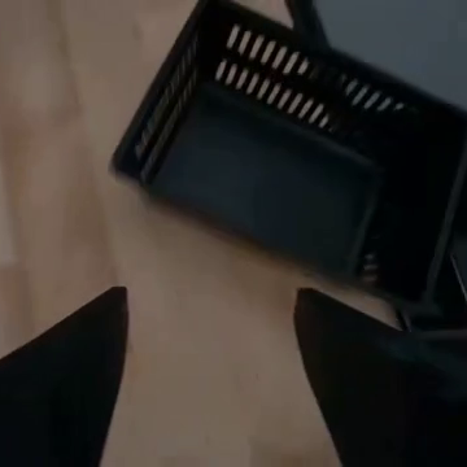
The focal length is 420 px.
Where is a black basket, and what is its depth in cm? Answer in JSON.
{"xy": [283, 140], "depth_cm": 27.4}
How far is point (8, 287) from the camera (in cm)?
22.9
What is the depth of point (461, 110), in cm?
22.7
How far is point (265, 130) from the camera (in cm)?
27.4
